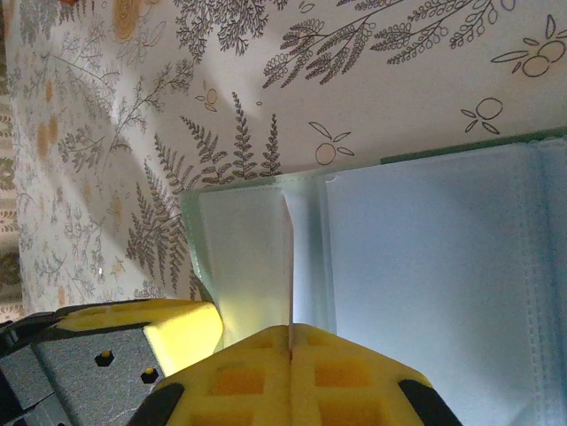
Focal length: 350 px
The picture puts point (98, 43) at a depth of 0.252 metres.
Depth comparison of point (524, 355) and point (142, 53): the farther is point (142, 53).
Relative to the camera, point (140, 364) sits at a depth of 0.126 metres.
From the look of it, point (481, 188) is 0.082 metres from the camera.
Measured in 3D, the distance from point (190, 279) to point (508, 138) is 0.156 metres.
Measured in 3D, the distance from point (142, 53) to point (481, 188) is 0.206 metres.
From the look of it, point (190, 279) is 0.186 metres from the camera.
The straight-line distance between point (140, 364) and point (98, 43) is 0.236 metres.
